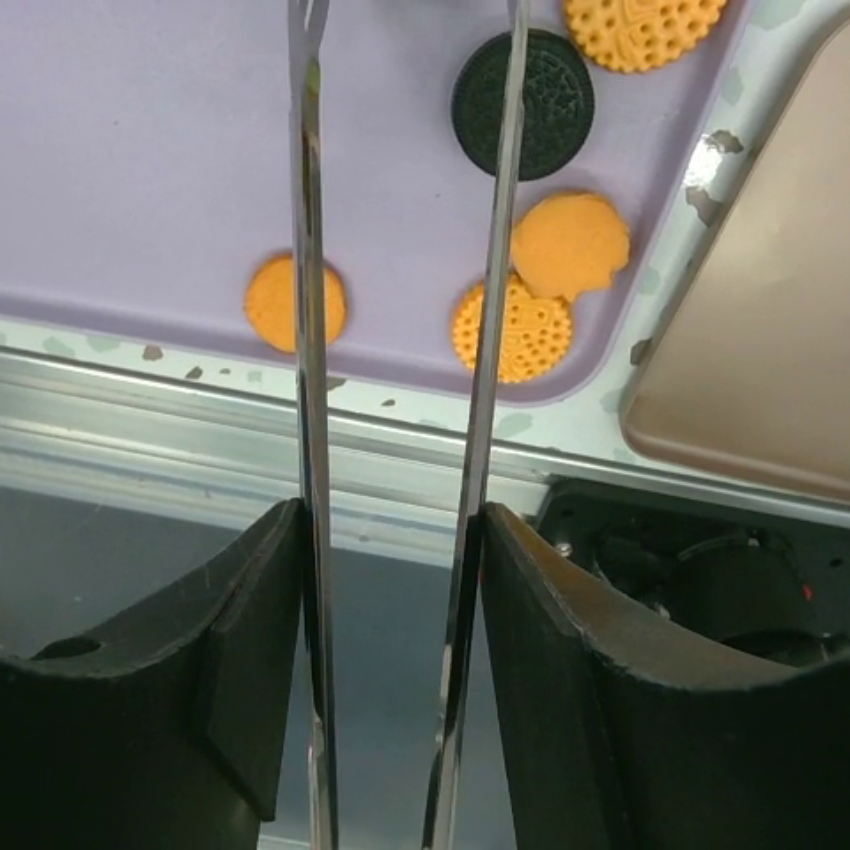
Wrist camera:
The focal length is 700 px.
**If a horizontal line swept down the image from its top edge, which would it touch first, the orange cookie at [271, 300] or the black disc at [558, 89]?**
The black disc.

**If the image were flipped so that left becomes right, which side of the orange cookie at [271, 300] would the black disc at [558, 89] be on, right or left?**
Left.

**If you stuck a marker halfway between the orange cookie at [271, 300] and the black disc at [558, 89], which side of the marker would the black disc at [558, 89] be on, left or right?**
Right.

